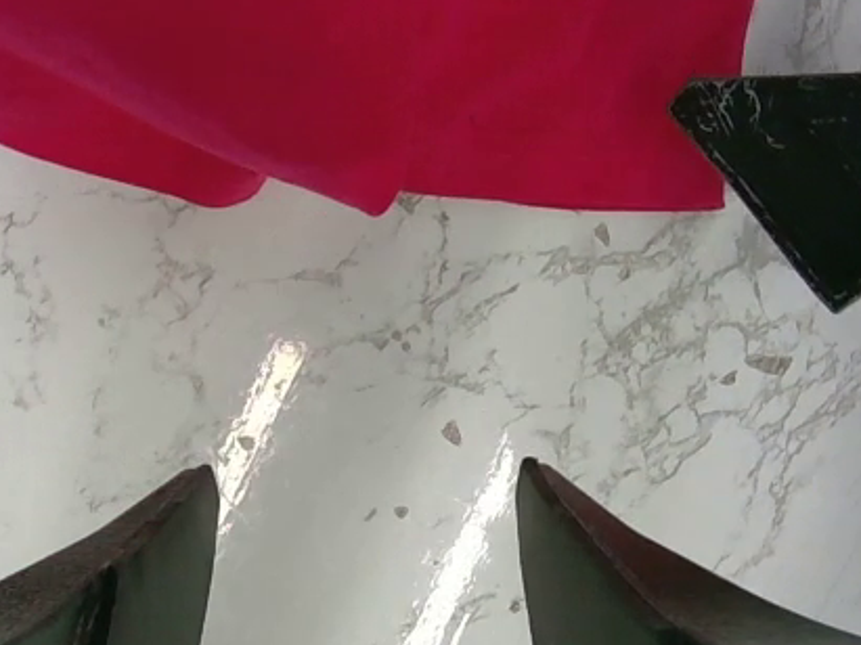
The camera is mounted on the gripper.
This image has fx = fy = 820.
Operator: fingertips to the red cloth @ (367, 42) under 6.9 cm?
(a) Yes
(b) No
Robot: b
